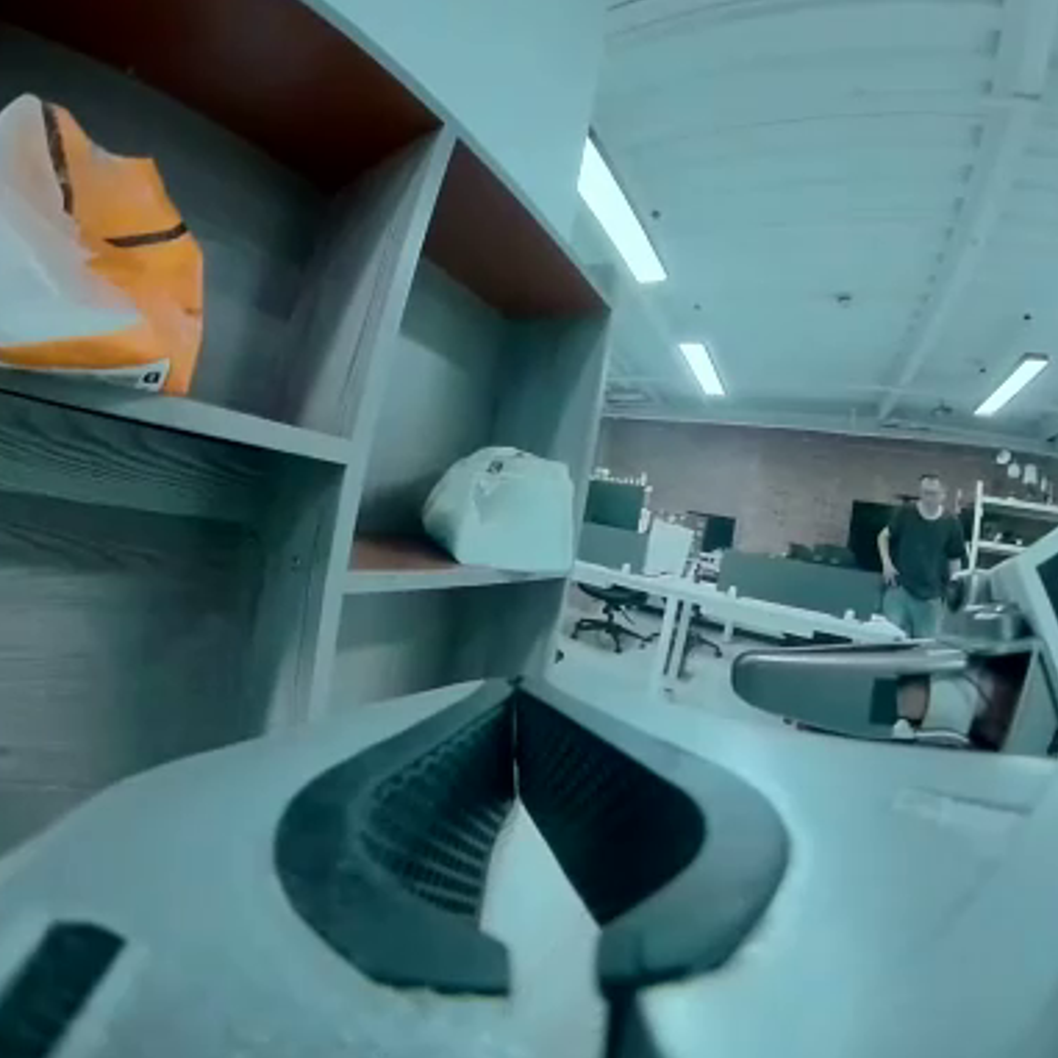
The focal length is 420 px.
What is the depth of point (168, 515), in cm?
22.9
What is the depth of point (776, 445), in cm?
406.2
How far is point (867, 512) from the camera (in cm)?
349.4
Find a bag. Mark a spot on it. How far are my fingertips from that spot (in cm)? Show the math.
Where the fingertips would meet: at (527, 675), depth ≈ 11.0 cm
Bag: at (498, 509), depth ≈ 30.5 cm
Forward = object depth - fingertip depth = 30.5 - 11.0 = 19.5 cm
Right of the fingertips ≈ -0.8 cm
Down from the fingertips ≈ -3.4 cm
Distance = √(forward² + right² + down²) = √(19.5² + (-0.8)² + (-3.4)²) = 19.8 cm
